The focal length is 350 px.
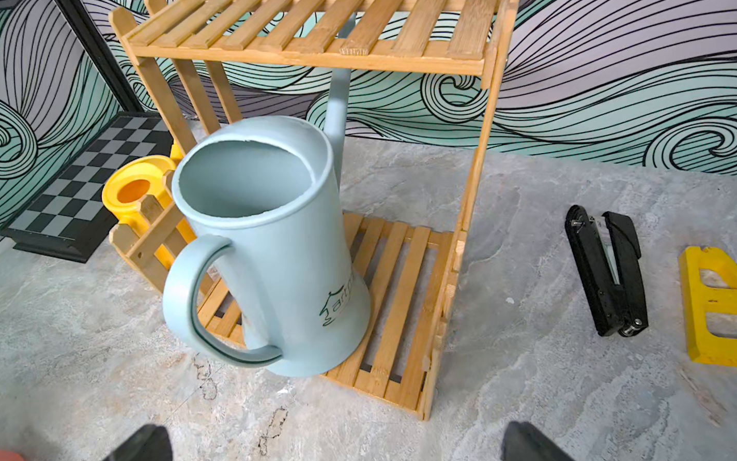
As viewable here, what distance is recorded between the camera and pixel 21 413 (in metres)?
0.351

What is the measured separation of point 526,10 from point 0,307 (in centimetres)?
80.5

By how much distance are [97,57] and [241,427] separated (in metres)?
0.764

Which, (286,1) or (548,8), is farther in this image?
(548,8)

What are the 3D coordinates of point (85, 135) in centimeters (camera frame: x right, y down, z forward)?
(-60.8, -18.9, 68.6)

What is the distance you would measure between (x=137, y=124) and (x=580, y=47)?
2.384ft

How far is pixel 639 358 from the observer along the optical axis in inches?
14.55

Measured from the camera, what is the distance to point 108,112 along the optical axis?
2.386 ft

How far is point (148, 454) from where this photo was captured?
0.273ft

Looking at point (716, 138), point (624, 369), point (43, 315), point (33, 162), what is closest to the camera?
point (624, 369)

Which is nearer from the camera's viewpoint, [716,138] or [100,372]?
[100,372]

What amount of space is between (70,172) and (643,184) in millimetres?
885

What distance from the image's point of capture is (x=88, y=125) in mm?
692

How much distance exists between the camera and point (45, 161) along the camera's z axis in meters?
0.623

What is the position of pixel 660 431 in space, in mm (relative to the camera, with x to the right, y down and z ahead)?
(254, 166, 332)

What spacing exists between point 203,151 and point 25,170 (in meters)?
0.629

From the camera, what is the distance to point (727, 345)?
364 mm

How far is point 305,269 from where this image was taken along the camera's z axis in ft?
0.835

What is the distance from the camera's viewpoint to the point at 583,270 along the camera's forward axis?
42.3cm

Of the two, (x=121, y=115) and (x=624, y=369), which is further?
(x=121, y=115)

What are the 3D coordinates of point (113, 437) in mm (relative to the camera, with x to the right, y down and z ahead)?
(-271, 206, 334)

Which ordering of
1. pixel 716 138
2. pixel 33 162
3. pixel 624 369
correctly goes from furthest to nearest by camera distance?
pixel 33 162 → pixel 716 138 → pixel 624 369

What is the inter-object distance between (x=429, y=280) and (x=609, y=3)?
0.366 m
